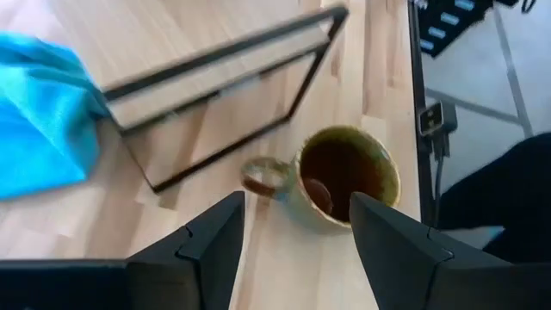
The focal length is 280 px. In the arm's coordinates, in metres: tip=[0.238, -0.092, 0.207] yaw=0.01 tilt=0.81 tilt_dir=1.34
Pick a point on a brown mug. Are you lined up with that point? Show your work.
Brown mug: pixel (344, 176)
Spot straight below the gripper: (238, 257)
Offset right in the picture ≈ 0.112 m
Offset up in the picture ≈ 0.087 m
Picture right, in the arm's axes = (cos(yaw), sin(yaw)) = (cos(0.01), sin(0.01)) = (1.000, 0.010)
Picture up, in the arm's axes = (-sin(yaw), cos(yaw)) = (-0.010, 1.000)
Move = offset right * picture right + offset up * picture up = 0.112 * (1.000, 0.010) + 0.087 * (-0.010, 1.000) = (0.111, 0.088) m
Target = tip + move = (0.238, -0.092) + (0.111, 0.088) = (0.349, -0.004) m
Length of the move = sqrt(0.111^2 + 0.088^2) = 0.142 m
Lined up (within 0.02 m)? 0.142 >= 0.02, so no
